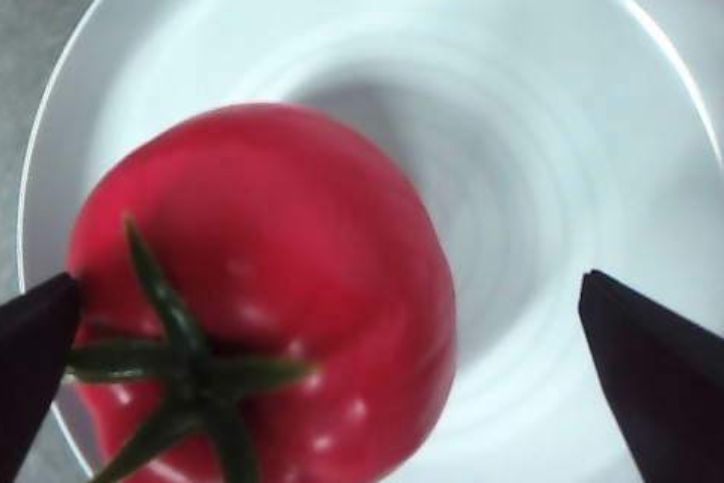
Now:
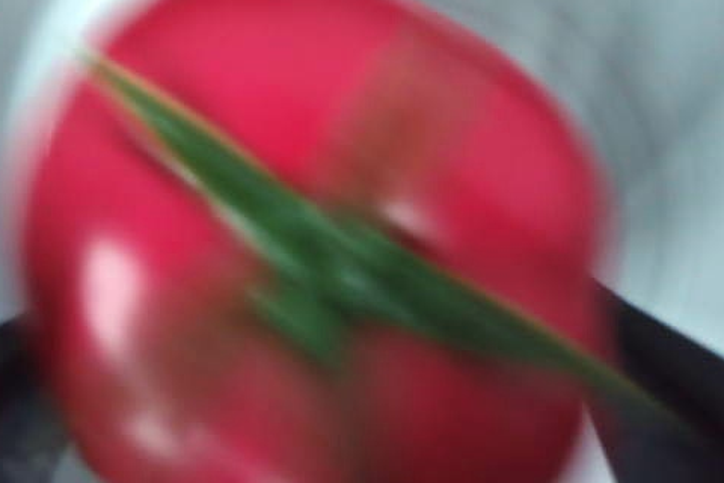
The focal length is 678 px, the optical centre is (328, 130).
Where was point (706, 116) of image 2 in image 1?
[627, 158]
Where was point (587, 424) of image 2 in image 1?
on the gripper
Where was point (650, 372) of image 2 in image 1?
on the gripper
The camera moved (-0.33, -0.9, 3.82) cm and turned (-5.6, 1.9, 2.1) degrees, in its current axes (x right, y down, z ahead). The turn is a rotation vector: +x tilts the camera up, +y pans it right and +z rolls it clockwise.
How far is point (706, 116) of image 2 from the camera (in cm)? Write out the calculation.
Match in image 1: (627, 158)
Lens distortion: small
With the camera's turn undone = (627, 158) rotated by (5.6, -1.9, -2.1) degrees = (601, 81)
Parallax in x = 601 − 706 = -105 px
Pixels from centre = 601 − 328 = 273 px
Depth = (focal length × move right − pixels from centre × move ahead) / parallax = (678 × (-0.33) − 273 × 3.82) / (-105) = (-223.74 − 1042.86) / (-105) = -1266.6 / (-105) = 12.1 cm
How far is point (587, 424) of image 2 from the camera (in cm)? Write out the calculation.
Match in image 1: it moves with the camera, so can't triangulate
Estimated depth ≈ 8.3 cm
